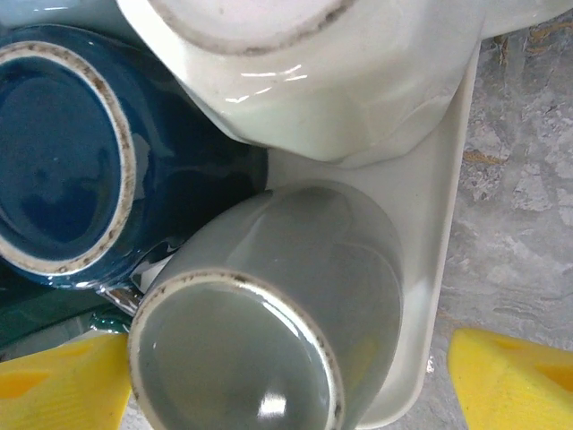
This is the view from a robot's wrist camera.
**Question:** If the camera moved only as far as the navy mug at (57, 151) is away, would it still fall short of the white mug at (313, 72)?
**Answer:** No

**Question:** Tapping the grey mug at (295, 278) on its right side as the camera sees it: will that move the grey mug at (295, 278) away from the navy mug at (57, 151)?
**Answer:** No

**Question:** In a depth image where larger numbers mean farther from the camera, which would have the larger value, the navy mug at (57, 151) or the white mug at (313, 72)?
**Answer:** The navy mug

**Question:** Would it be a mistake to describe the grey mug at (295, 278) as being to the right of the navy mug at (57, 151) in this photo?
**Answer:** No

